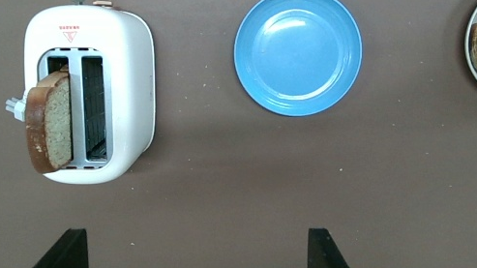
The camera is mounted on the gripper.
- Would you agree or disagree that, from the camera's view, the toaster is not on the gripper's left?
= disagree
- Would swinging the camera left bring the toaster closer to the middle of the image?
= yes
